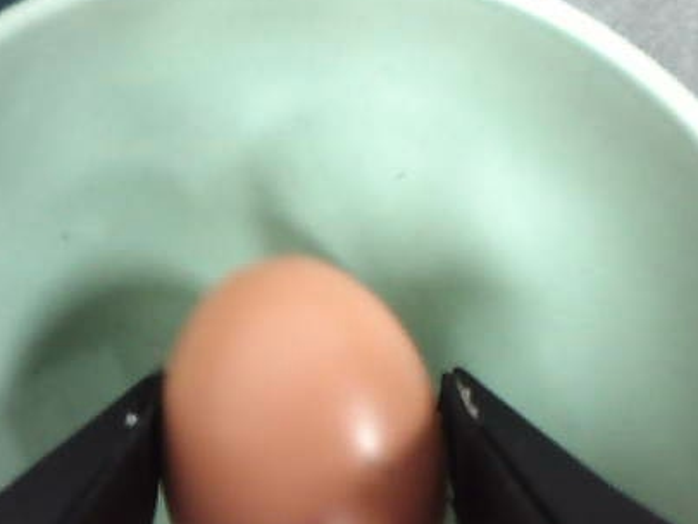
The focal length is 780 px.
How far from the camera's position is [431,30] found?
0.388 ft

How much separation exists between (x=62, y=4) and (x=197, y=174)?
0.041m

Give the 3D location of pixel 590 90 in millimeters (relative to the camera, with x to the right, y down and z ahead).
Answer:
(37, -26, 119)

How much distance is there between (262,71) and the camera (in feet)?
0.400

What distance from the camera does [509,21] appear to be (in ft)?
0.381

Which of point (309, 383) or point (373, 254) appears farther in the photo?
point (373, 254)

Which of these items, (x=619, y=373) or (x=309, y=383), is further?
(x=619, y=373)

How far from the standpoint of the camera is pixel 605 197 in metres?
0.128

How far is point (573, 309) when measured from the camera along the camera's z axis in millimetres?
139

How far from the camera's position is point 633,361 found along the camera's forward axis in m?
0.133

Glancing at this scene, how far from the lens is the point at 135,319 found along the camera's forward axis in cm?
14.5

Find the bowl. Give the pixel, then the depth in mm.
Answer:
(567,224), 134 mm

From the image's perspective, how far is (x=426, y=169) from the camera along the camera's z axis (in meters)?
0.138

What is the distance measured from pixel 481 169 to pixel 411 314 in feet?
0.112

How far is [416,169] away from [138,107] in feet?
0.163

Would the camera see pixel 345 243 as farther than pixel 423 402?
Yes

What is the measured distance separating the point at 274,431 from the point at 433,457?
24mm

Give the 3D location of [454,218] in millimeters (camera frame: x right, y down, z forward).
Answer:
(19, -8, 142)

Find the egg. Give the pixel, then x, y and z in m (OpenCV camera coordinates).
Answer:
(304, 442), at (-0.006, 0.022, 0.099)
